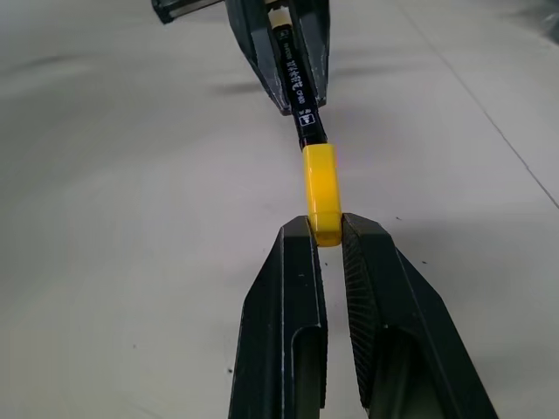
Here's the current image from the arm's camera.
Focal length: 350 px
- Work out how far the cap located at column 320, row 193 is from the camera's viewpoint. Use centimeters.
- 9.9 cm.
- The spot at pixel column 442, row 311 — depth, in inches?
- 2.5 in.
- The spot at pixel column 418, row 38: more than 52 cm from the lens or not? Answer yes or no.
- No.
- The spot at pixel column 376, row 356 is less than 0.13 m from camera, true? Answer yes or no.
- Yes.
